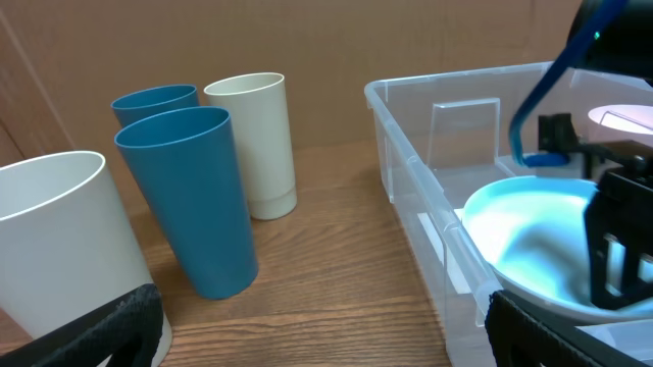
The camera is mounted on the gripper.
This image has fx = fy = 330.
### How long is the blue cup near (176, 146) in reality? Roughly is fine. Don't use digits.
eighteen centimetres

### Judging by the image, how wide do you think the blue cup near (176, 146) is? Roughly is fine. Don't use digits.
seven centimetres

